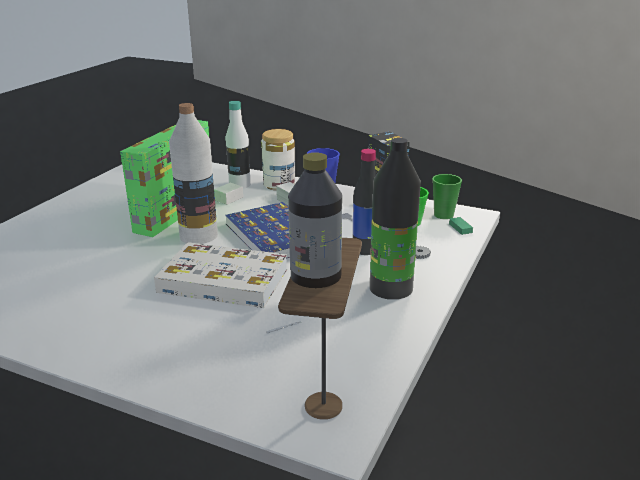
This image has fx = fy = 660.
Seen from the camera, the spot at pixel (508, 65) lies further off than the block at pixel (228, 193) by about 210 centimeters.
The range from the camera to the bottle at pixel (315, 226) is 82 centimeters.
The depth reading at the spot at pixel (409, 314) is 124 centimeters.
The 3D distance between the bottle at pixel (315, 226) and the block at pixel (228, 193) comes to 90 centimeters.
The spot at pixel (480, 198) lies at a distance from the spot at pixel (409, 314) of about 265 centimeters.
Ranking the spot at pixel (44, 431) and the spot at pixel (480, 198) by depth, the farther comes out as the spot at pixel (480, 198).
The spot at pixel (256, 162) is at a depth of 429 centimeters.
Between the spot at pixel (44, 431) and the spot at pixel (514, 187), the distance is 286 centimeters.
